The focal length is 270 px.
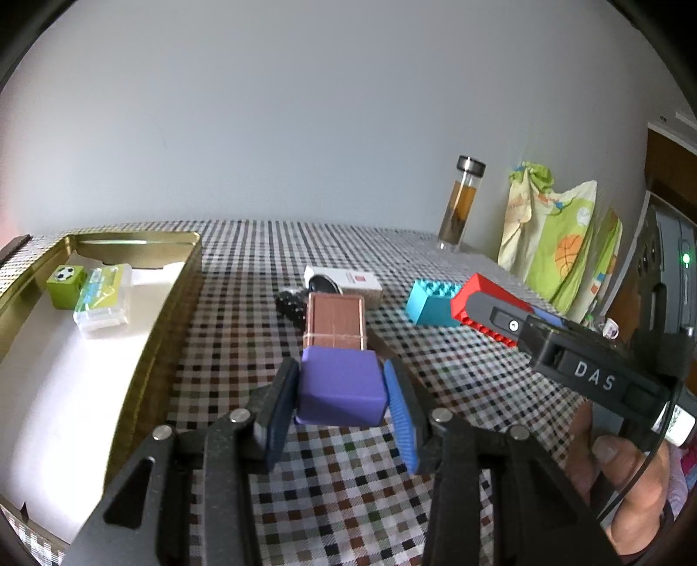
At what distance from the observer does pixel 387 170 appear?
503 millimetres

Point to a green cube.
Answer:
(66, 285)

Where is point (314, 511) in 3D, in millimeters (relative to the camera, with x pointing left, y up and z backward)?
(14, -111, -104)

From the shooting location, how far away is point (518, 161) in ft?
1.926

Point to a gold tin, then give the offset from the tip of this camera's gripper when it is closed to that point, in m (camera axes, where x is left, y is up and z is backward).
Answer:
(183, 278), offset (0.120, 0.049, -0.048)

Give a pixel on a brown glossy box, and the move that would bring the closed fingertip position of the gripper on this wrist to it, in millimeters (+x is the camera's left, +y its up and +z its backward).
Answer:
(335,320), offset (3, 18, -52)

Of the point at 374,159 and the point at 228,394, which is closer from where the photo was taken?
the point at 228,394

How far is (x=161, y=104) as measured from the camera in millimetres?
285

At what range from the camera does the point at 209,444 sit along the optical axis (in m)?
0.061

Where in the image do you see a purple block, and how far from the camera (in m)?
(340, 390), 0.106 m

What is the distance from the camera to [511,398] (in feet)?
0.651

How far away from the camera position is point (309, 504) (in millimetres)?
107

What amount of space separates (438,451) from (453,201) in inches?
21.98

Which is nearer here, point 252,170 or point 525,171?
point 252,170

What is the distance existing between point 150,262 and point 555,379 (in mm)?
347

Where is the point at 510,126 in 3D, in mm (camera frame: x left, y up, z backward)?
(-476, 480, -517)

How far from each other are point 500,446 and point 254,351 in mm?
178

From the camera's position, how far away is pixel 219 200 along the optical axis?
427 mm

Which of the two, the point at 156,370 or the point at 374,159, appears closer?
the point at 156,370

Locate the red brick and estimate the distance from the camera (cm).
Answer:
(477,283), 15.5 cm

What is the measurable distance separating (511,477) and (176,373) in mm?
196

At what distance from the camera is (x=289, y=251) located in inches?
14.56

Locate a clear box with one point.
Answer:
(103,301)
